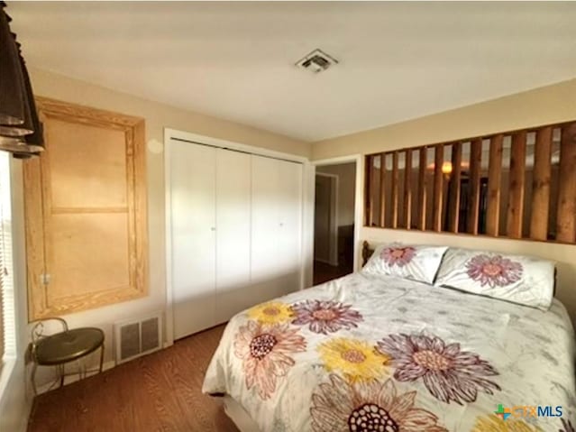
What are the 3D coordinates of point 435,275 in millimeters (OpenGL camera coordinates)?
(1210, -489, -2047)

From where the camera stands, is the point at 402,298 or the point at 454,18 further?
the point at 402,298

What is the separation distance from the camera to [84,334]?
5.77 ft

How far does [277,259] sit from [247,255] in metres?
0.50

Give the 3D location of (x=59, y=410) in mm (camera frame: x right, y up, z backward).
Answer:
(-1442, -1232, -1574)

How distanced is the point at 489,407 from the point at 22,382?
232cm

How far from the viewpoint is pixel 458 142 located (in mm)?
2316

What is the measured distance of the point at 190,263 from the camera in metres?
2.48

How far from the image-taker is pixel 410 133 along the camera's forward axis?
260 centimetres

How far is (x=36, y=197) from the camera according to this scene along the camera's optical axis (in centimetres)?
169

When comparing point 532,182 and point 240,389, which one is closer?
point 240,389

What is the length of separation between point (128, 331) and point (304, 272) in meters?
2.22

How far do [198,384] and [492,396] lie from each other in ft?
5.86

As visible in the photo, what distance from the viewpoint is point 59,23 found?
1.26 meters

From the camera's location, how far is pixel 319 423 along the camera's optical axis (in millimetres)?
879

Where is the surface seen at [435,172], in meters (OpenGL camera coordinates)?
(1.46, 0.43, -2.47)

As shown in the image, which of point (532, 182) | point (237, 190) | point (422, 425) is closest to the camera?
point (422, 425)

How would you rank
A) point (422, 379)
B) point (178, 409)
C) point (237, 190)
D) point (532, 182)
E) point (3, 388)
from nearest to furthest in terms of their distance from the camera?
point (422, 379) → point (3, 388) → point (178, 409) → point (532, 182) → point (237, 190)

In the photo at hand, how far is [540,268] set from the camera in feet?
5.53

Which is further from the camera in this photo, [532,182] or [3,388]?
[532,182]

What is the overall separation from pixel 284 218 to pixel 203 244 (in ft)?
3.86

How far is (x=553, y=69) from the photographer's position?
166cm

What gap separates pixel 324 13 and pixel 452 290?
1.99 meters
